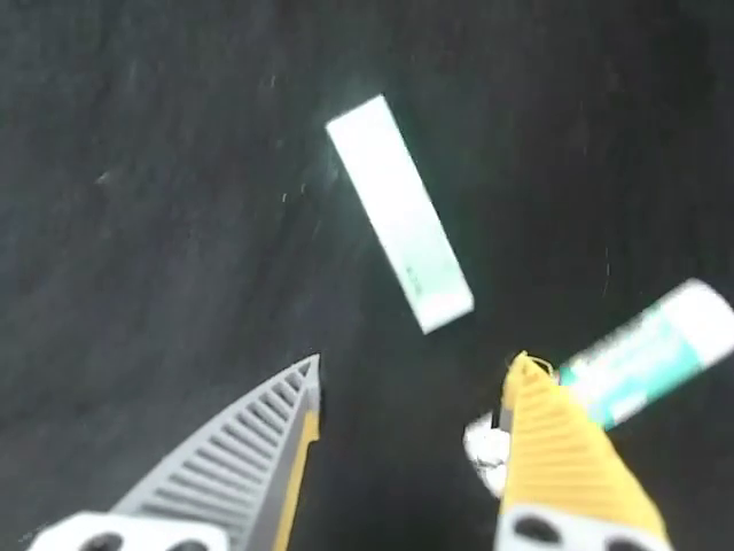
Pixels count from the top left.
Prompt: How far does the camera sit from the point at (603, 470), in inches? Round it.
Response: Roughly 3 in from the viewpoint.

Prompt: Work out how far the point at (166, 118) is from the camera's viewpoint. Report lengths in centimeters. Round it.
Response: It's 16 cm away.

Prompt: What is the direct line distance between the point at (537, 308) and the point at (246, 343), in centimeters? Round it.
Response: About 10 cm, straight-line.

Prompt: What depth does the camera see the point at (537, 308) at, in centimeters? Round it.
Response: Close to 19 cm.

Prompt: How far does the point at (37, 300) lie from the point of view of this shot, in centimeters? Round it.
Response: Roughly 17 cm from the viewpoint.

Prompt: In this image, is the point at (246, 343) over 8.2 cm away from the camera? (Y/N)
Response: Y

